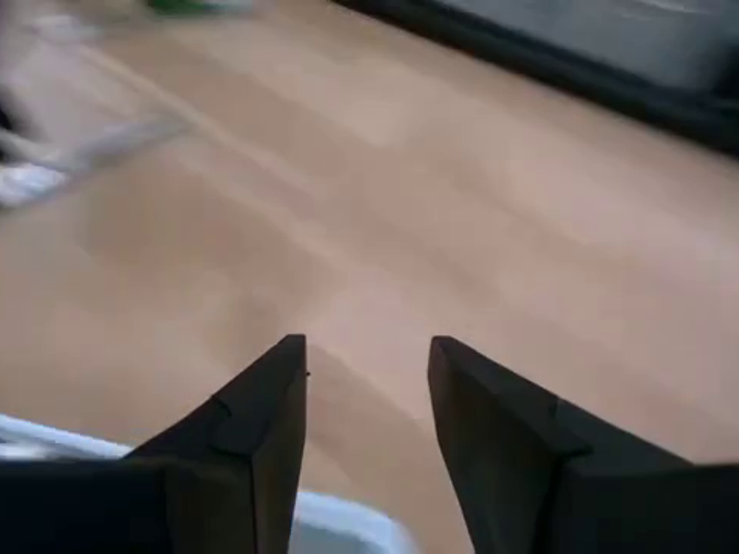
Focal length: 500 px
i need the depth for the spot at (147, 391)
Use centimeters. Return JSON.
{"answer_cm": 32.0}

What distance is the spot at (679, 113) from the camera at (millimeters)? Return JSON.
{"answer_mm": 336}

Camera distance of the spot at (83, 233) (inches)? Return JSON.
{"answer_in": 14.6}

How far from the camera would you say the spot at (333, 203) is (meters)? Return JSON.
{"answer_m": 0.357}

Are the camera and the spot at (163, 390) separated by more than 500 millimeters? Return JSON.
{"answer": false}

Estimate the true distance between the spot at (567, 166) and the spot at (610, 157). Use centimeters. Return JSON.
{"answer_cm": 2.8}

